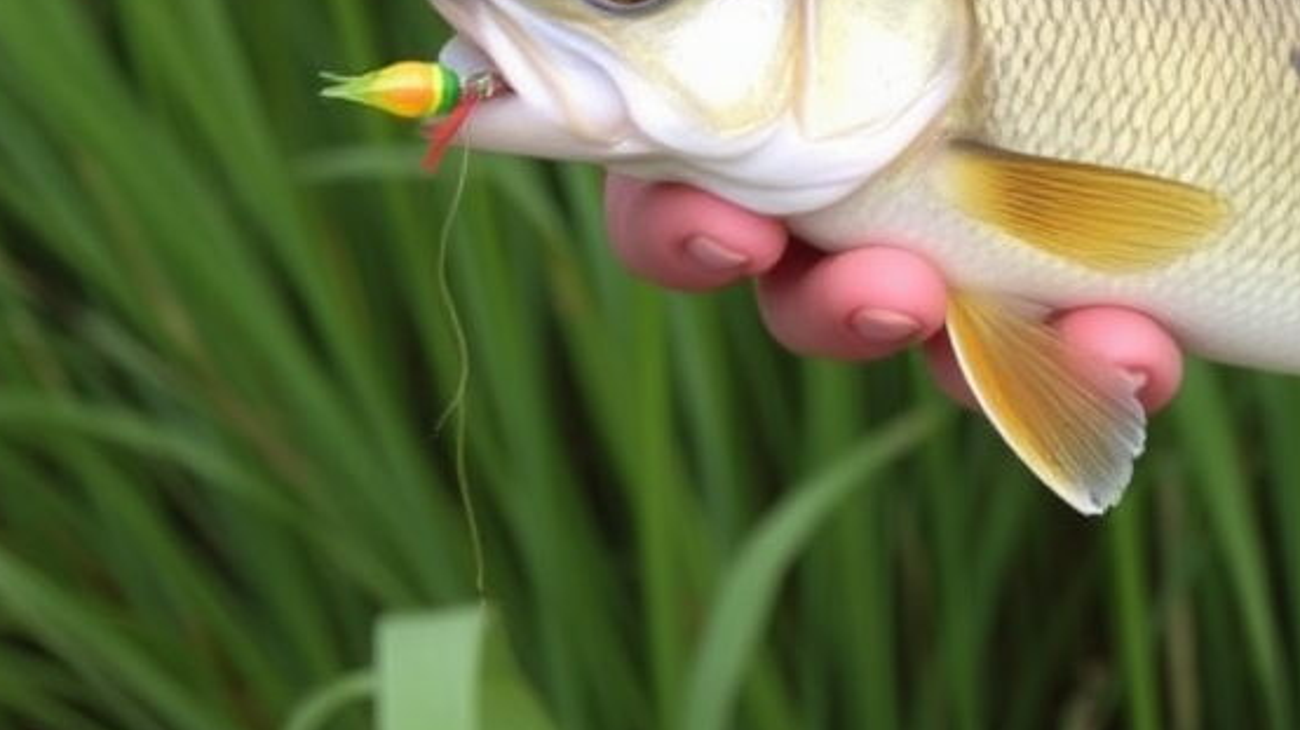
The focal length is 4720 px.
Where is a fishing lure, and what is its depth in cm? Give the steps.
Location: (418, 97)
Edges: (322, 76), (496, 95)
Apparent size = sqrt((496 - 322)**2 + (95 - 76)**2) = 175 px
Physical size ~ 2.7 cm
Depth = focal length * physical size / apparent size = 4720 * 2.7 / 175 = 72.8 cm
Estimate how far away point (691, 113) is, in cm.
74.2
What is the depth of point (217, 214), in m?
0.939
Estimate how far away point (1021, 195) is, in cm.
74.9
